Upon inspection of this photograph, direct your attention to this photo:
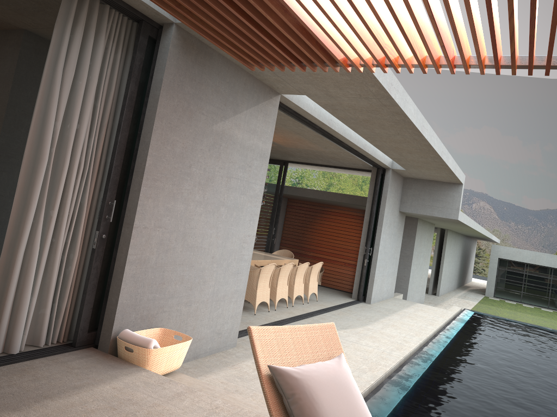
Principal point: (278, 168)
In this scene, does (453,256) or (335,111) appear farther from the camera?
(453,256)

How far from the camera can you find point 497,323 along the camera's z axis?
1178cm

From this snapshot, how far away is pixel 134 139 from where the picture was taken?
4.41 m

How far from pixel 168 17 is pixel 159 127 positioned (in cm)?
98

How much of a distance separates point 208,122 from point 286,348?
2924 millimetres

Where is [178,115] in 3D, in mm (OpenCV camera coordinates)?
(-949, -503, 4570)

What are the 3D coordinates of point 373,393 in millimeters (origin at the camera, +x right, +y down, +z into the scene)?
(1031, 2437, 5193)

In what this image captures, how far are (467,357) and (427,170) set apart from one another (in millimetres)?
4377

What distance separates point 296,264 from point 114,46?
7499mm

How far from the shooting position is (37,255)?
12.4 ft

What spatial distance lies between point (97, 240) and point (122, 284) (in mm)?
440

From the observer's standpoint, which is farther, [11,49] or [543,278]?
[543,278]

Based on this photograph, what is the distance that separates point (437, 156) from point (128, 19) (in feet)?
20.5

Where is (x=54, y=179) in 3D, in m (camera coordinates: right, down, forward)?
(-1.84, 0.10, 3.95)

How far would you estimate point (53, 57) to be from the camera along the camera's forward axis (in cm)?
386

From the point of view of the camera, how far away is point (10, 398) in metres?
3.01

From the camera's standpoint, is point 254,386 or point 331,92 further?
point 331,92

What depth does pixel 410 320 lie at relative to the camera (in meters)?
10.1

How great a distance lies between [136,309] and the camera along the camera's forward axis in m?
4.35

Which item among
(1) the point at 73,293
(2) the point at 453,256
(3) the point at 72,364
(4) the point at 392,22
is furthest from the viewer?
(2) the point at 453,256

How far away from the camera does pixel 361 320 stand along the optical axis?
915cm

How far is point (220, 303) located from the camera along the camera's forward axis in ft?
18.3

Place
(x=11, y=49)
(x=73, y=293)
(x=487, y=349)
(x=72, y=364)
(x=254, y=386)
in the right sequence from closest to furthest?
(x=72, y=364) → (x=73, y=293) → (x=254, y=386) → (x=11, y=49) → (x=487, y=349)
